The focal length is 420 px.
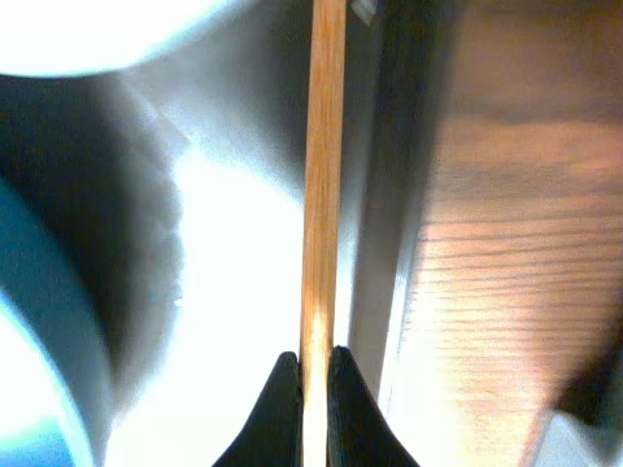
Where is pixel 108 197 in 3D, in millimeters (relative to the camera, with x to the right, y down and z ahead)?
(-61, -11, 124)

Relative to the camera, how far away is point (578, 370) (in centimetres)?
14.8

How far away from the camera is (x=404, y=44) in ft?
0.348

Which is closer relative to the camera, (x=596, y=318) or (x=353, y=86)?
(x=353, y=86)

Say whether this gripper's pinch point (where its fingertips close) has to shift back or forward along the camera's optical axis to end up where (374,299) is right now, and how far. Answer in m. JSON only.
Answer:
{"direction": "forward", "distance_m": 0.042}

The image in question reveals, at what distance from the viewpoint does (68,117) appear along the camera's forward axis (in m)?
0.115

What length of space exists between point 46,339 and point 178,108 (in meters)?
0.065

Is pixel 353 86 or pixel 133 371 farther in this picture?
pixel 133 371

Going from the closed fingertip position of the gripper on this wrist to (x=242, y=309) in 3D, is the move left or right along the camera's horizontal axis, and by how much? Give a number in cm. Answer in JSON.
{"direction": "left", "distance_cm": 2.1}

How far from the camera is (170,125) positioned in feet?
0.378

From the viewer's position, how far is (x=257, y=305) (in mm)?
139

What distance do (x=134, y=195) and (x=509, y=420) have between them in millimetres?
155

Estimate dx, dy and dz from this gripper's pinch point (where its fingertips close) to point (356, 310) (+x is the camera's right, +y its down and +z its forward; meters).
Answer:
(0.016, -0.009, 0.044)

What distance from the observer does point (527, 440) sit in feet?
0.534

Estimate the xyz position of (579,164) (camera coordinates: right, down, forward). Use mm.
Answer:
(75, -19, 118)

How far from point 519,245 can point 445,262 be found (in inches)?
0.88

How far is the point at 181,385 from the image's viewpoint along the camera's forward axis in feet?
0.506

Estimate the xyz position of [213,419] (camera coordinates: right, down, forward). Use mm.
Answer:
(-38, 72, 161)

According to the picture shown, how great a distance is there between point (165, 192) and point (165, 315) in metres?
0.044

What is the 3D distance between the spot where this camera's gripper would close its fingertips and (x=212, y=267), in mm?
54

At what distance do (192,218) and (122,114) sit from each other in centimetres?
3.5

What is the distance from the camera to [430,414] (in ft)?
0.519

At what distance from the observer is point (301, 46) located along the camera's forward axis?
106mm

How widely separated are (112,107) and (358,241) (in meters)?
0.079

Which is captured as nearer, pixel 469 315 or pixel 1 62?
pixel 1 62
